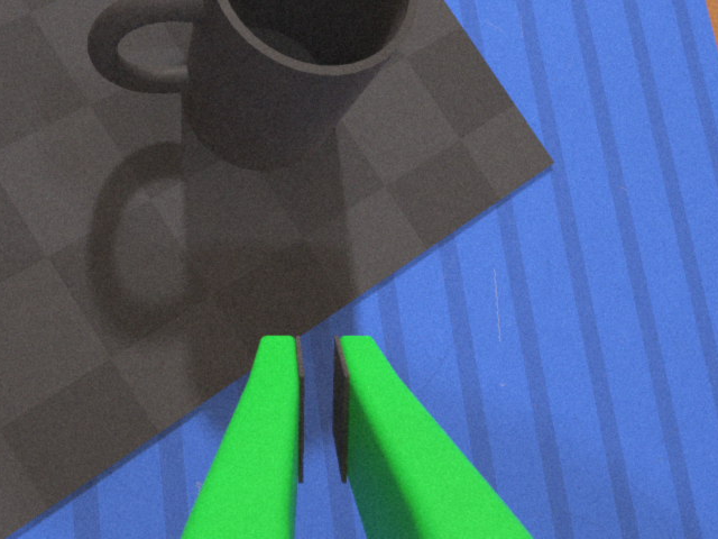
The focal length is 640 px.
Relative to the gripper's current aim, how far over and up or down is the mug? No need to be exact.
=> left: 2 centimeters and up: 7 centimeters
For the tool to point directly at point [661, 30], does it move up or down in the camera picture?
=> up
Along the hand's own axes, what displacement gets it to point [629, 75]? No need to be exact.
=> right: 17 centimeters, up: 8 centimeters and forward: 21 centimeters
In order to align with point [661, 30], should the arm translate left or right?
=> right
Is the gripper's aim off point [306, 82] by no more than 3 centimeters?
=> no
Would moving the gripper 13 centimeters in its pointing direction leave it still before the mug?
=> no
